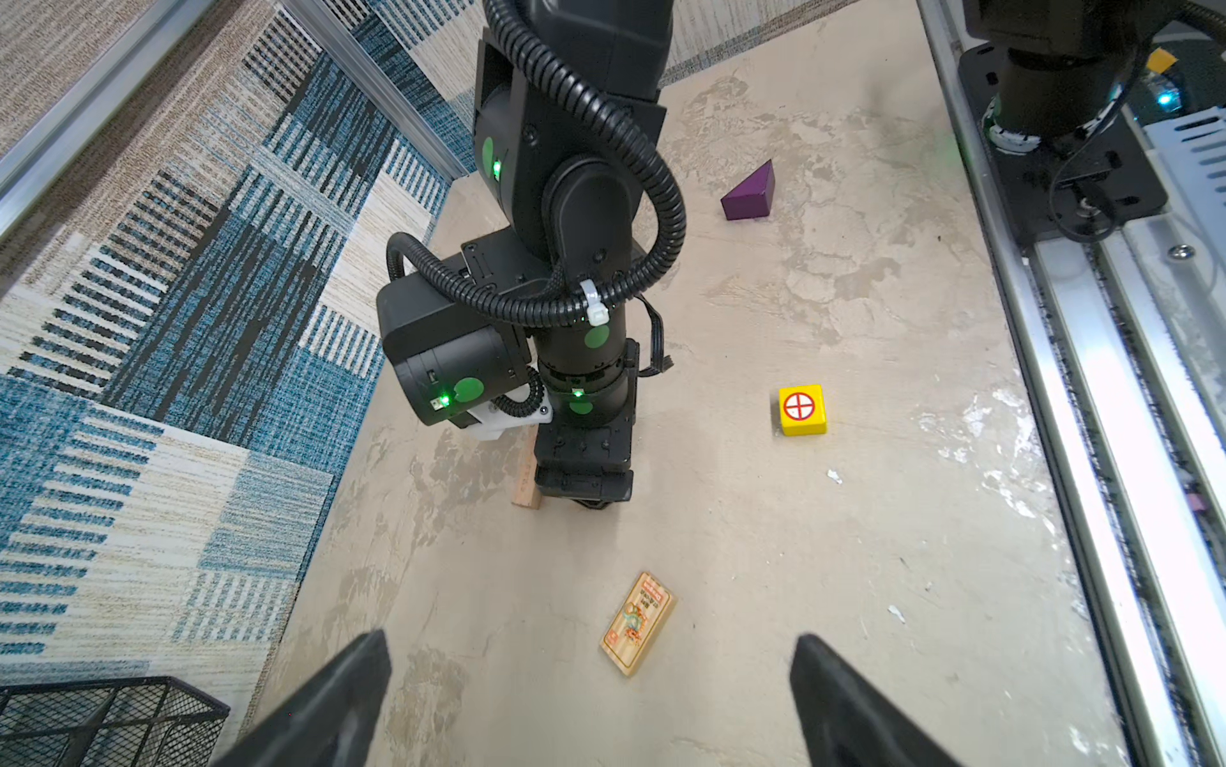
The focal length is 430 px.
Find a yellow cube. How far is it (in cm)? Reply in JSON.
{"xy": [802, 408], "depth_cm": 31.2}
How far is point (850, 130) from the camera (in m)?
0.417
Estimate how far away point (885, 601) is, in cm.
26.0
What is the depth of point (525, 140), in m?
0.156
